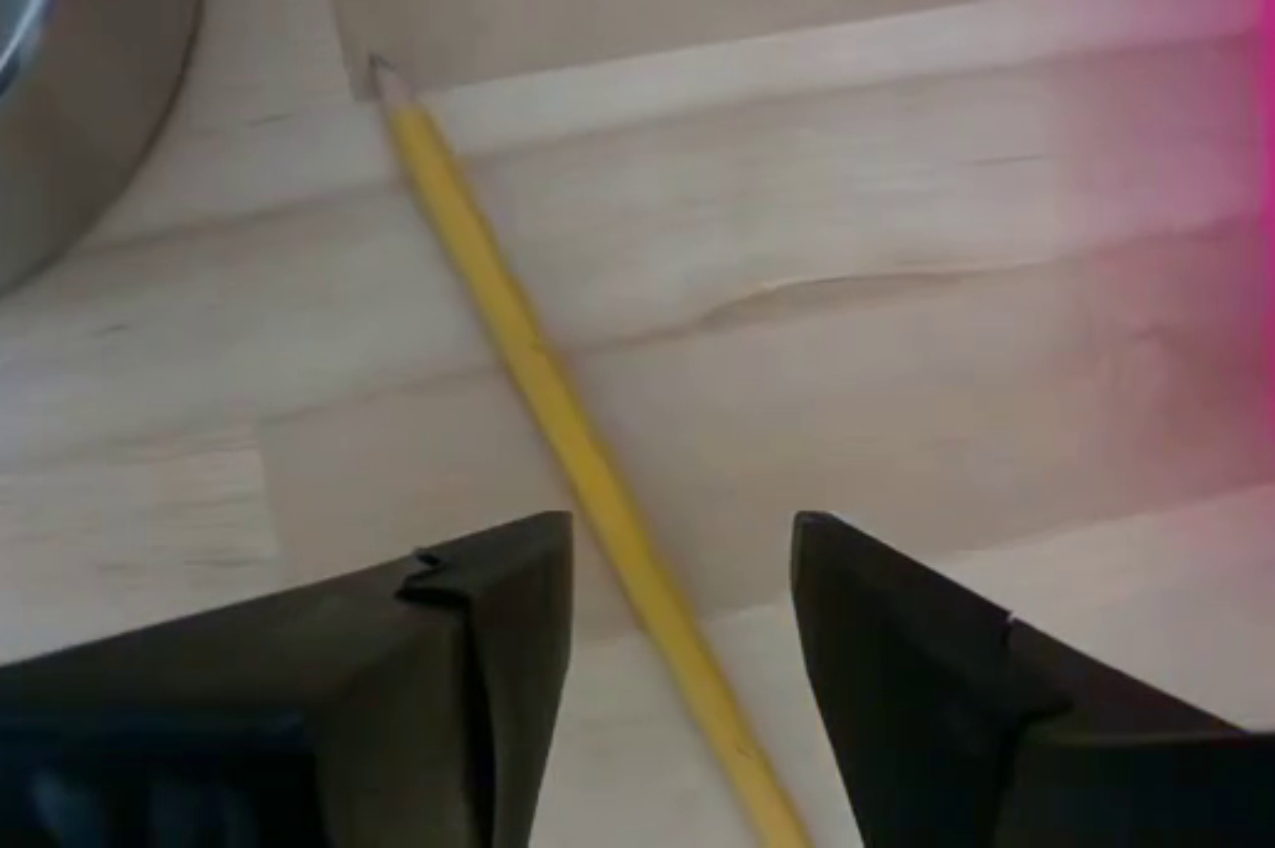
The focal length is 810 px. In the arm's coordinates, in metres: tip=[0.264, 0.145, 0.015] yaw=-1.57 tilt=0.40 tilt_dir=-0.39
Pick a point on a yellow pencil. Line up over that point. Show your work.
Yellow pencil: pixel (527, 370)
Going straight down, the gripper lands at: (626, 529)
Error right in the image ≈ -0.016 m
Error up in the image ≈ 0.025 m
Image right, in the arm's axes = (cos(yaw), sin(yaw)) = (cos(-1.57), sin(-1.57)) = (0.001, -1.000)
Image up, in the arm's axes = (-sin(yaw), cos(yaw)) = (1.000, 0.001)
Move = error right · image right + error up · image up = -0.016 · (0.001, -1.000) + 0.025 · (1.000, 0.001) = (0.025, 0.016) m
Goal = tip + move = (0.264, 0.145) + (0.025, 0.016) = (0.289, 0.161) m
Distance to move = √(0.025² + 0.016²) = 0.030 m
Lined up before the move (within 0.02 m)? 0.030 ≥ 0.02, so no
